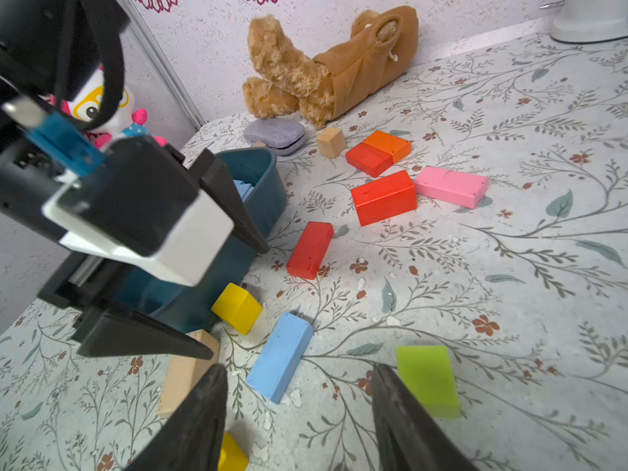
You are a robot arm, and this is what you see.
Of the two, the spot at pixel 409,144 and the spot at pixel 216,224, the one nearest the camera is the spot at pixel 216,224.
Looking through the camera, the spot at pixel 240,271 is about 28.7 centimetres away.
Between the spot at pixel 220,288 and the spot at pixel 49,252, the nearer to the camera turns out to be the spot at pixel 220,288.
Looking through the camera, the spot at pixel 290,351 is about 21.0 centimetres away.
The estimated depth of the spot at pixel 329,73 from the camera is 40.2 centimetres.
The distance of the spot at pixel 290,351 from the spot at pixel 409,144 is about 26.6 centimetres.
